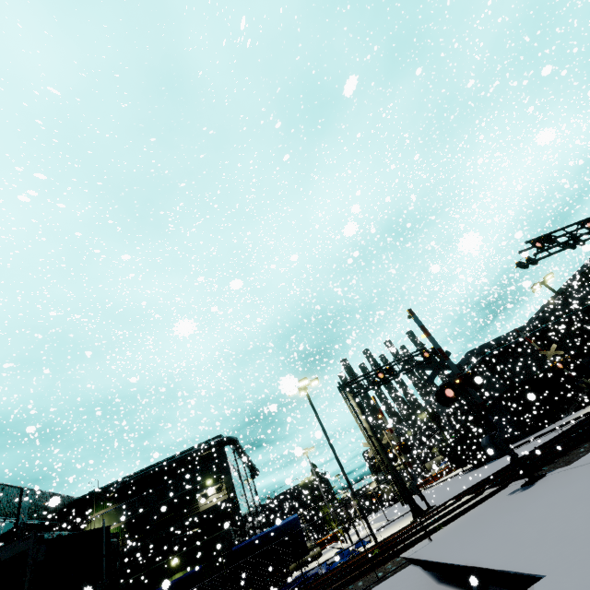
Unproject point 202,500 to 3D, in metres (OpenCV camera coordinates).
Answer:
(-2.89, 6.39, 9.20)

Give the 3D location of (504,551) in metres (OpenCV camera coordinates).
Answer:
(3.81, 4.67, 5.36)

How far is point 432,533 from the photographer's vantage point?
34.4 feet

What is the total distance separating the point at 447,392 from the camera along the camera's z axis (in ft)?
37.5

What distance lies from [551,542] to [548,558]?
63 cm

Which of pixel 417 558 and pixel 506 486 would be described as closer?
pixel 417 558

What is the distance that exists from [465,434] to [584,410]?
11.8 m

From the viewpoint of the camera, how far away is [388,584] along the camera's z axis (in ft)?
27.5

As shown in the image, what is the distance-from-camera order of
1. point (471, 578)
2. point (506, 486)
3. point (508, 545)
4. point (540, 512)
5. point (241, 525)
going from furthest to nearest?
point (241, 525)
point (506, 486)
point (540, 512)
point (508, 545)
point (471, 578)

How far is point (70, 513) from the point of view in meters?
30.6

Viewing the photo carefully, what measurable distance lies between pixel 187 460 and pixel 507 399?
127 ft

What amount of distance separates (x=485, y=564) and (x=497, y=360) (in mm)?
40407

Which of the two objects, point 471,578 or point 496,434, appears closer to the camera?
point 471,578

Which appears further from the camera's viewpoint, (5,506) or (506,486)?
(5,506)

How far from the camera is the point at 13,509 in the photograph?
2458cm

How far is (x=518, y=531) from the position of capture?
19.7 feet

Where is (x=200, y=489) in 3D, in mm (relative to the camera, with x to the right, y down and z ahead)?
(-10360, 21377, 32344)

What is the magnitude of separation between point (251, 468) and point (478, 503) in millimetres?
42610

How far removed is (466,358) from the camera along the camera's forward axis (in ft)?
128

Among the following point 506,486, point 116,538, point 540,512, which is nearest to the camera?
point 540,512

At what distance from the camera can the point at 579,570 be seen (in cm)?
354

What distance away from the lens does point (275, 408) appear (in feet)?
9.39

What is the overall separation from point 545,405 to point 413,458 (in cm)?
5318
